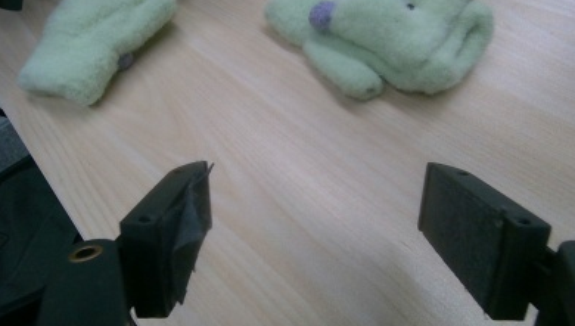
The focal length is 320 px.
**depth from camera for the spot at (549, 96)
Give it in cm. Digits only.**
15.3

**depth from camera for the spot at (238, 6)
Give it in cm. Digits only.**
21.9

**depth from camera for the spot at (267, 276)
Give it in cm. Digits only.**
12.7

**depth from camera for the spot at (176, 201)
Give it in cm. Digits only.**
7.5

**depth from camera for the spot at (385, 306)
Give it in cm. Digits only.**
11.7

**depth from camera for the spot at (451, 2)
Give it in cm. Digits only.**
15.8

